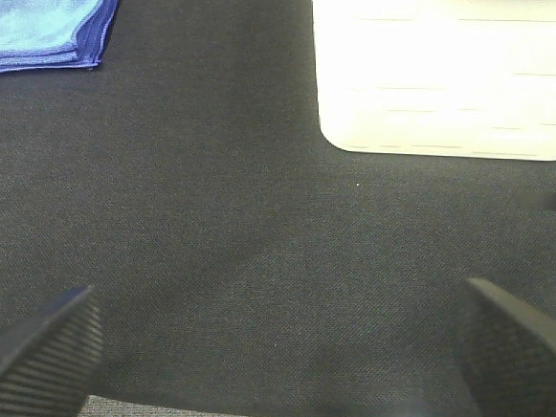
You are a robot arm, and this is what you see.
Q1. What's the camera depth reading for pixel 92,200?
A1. Roughly 39.4 centimeters.

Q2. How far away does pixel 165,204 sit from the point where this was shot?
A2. Pixel 165,204 sits about 39.0 centimeters away.

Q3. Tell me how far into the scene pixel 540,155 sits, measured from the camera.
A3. The camera is 38.8 centimeters from pixel 540,155.

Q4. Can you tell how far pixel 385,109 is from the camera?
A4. About 35.3 centimeters.

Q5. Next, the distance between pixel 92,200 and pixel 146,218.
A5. Estimated: 5.1 centimeters.

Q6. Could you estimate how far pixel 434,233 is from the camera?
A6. The camera is 36.9 centimeters from pixel 434,233.

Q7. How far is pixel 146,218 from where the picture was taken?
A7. It's 38.3 centimeters away.

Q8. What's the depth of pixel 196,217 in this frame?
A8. 38.3 centimeters, roughly.

